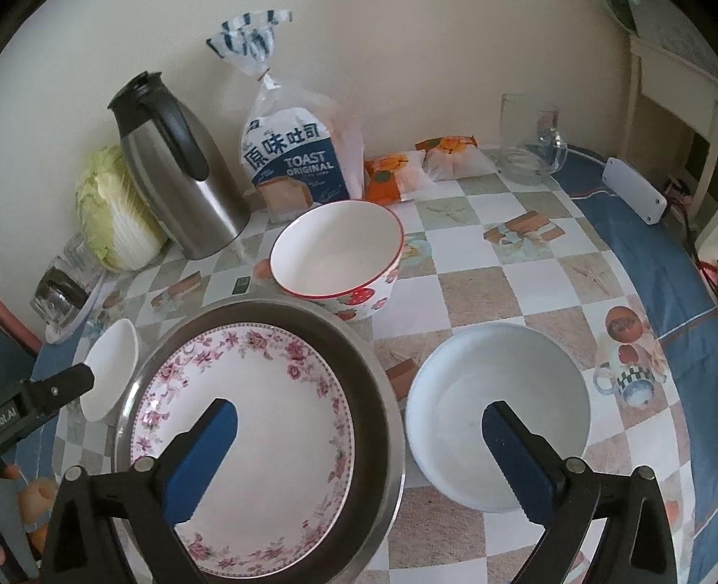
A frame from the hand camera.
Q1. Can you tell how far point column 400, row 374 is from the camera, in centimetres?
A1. 22.3 cm

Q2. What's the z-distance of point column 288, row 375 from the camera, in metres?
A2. 0.201 m

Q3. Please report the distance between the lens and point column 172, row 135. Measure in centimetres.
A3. 22.9 cm

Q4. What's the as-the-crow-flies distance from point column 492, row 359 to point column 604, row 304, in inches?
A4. 6.2 in

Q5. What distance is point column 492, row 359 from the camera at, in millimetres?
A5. 180 mm

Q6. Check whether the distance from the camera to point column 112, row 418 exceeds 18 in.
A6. no

